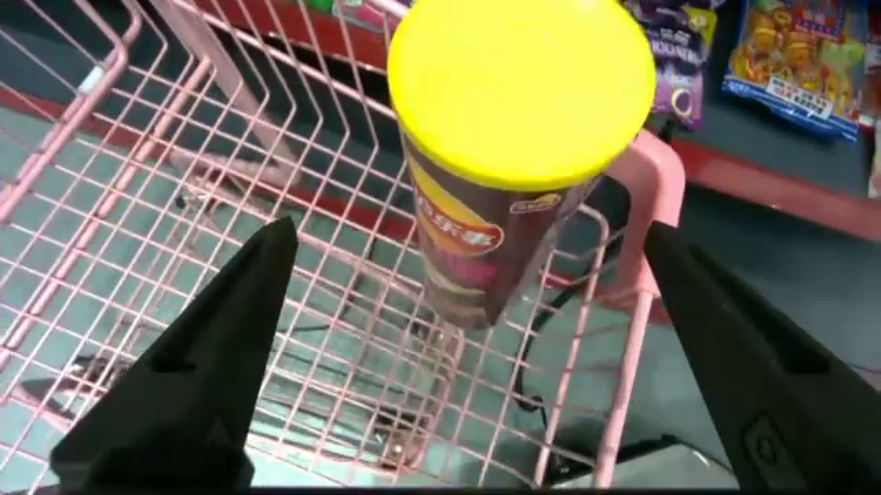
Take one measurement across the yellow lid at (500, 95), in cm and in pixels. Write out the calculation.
Real size: about 6.9 cm
Opposite edges: (391, 95), (651, 95)
Size in pixels = 651 - 391 = 260 px
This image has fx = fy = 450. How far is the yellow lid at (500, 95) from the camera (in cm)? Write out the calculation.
Depth = focal length * real size / size in pixels = 450 * 6.9 / 260 = 11.9 cm
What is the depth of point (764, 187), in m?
0.501
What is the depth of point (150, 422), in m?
0.070
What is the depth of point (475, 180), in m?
0.117
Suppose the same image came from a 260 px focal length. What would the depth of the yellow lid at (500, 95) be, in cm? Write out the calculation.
Depth = focal length * real size / size in pixels = 260 * 6.9 / 260 = 6.9 cm
